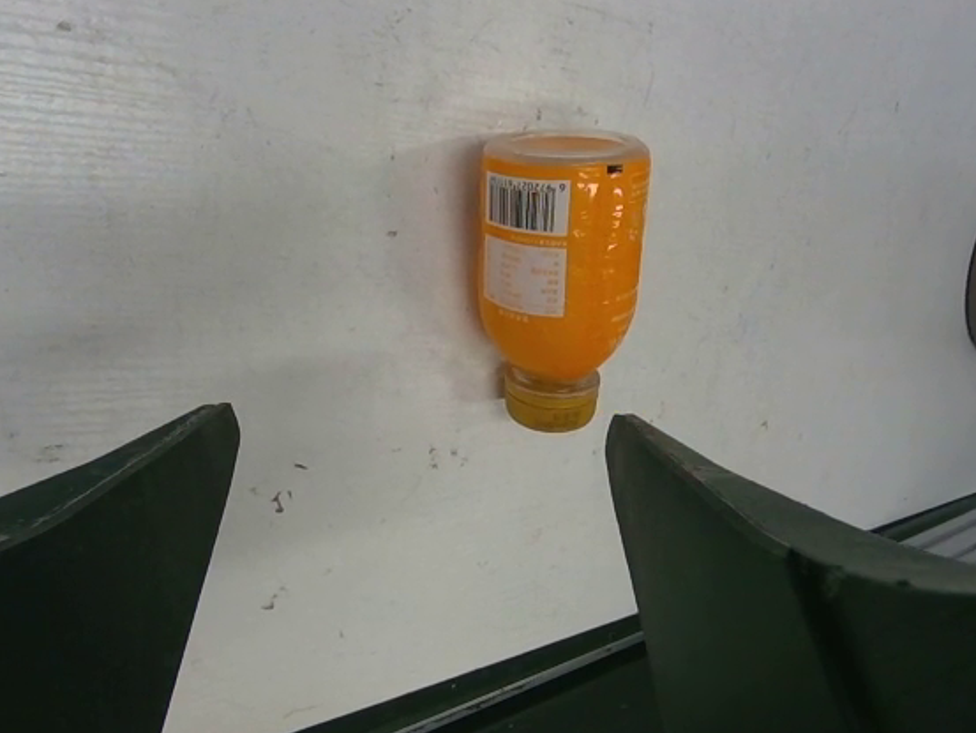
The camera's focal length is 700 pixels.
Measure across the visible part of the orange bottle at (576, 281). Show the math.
True size ≈ 6.0 cm
Endpoints: (478, 277), (637, 284)
Size in the image = √((637 − 478)² + (284 − 277)²) = 159 px
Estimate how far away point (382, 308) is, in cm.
27.5
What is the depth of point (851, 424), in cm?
49.8
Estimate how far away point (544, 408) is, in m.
0.29
